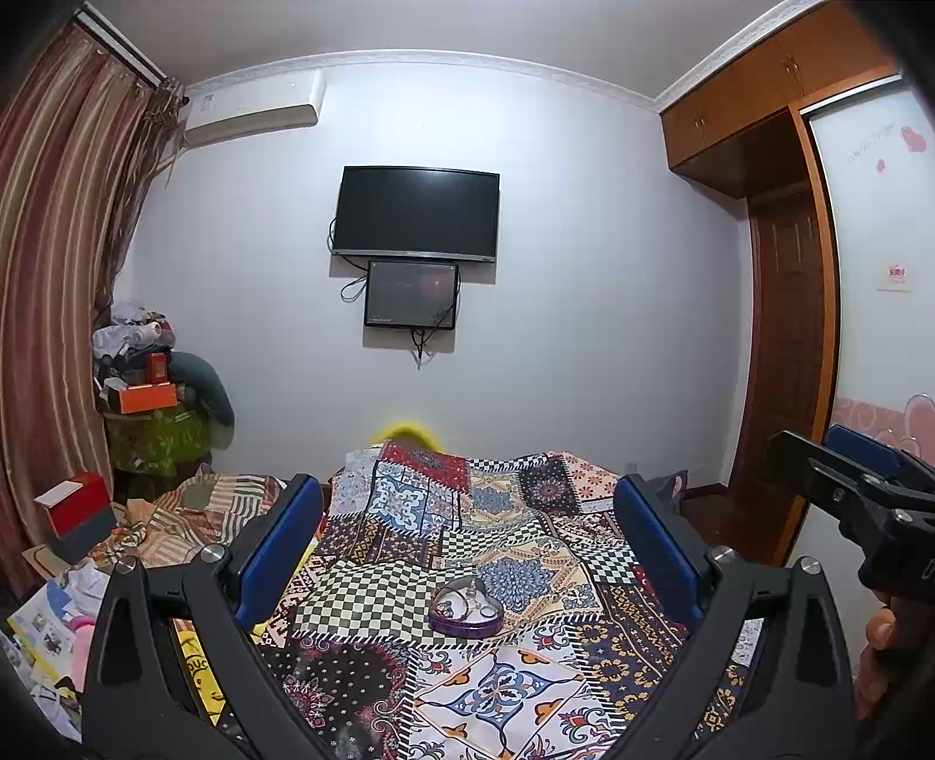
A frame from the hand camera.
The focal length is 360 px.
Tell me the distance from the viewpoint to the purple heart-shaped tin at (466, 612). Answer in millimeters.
409
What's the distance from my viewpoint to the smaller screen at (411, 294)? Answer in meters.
1.510
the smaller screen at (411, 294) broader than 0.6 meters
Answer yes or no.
No.
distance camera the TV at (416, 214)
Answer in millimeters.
1463
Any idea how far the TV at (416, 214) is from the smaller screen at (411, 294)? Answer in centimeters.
36.8
